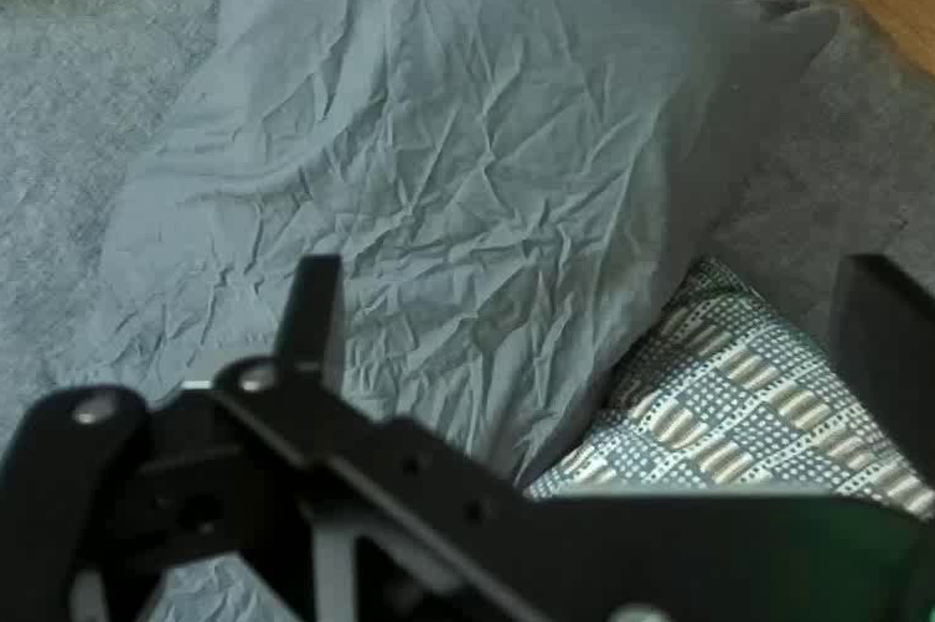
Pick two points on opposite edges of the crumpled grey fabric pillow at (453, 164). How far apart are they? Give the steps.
Physical size ≈ 39.2 cm
Endpoints: (188, 78), (699, 244)
Apparent size = √((699 − 188)² + (244 − 78)²) = 537 px
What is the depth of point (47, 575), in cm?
8.3
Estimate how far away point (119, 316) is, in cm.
71.0
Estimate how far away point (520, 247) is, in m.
0.595
